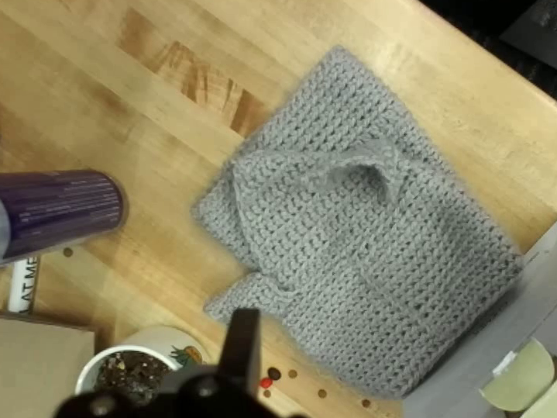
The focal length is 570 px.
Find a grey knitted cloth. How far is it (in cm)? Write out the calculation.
Location: (338, 208)
Edges: (277, 317), (437, 151)
Apparent span = sqrt((437 - 277)**2 + (317 - 151)**2) = 231 px
True span ~ 14.7 cm
Distance = focal length * true span / apparent span = 570 * 14.7 / 231 = 36.3 cm
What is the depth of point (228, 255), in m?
0.399
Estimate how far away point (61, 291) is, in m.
0.422
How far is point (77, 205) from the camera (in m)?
0.334
